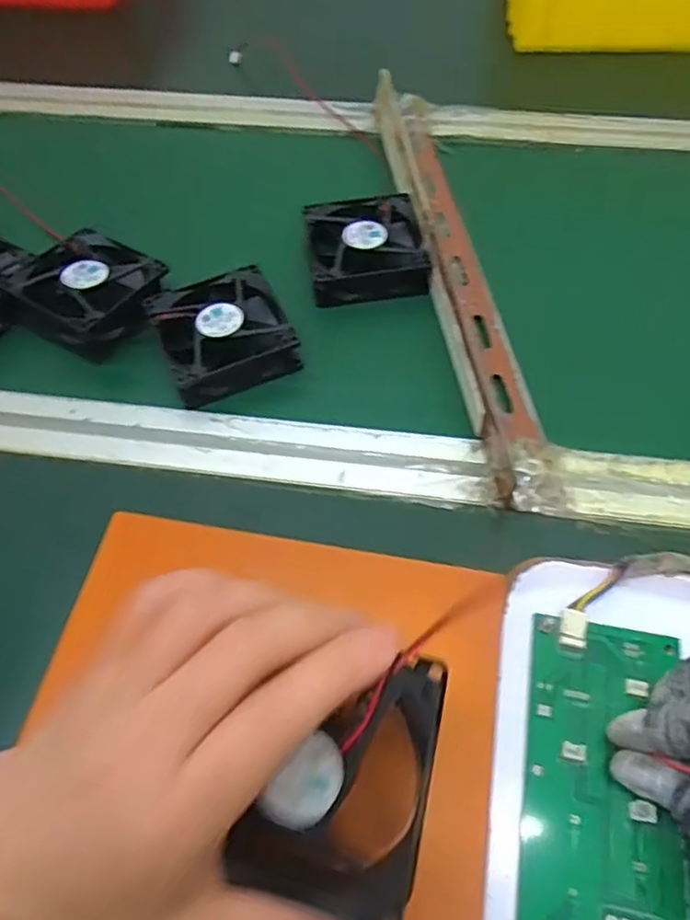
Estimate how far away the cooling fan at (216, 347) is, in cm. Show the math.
Edges: (167, 359), (286, 315)
Physical span: about 8.2 cm
Span in the image = sqrt((286 - 167)^2 + (359 - 315)^2) = 127 px
Focal length: about 650 px
Depth = focal length * physical span / span in the image = 650 * 8.2 / 127 = 42.0 cm
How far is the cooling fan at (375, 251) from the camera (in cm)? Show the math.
Edges: (307, 259), (423, 243)
Physical span: about 8.2 cm
Span in the image = sqrt((423 - 307)^2 + (259 - 243)^2) = 117 px
Depth = focal length * physical span / span in the image = 650 * 8.2 / 117 = 45.6 cm
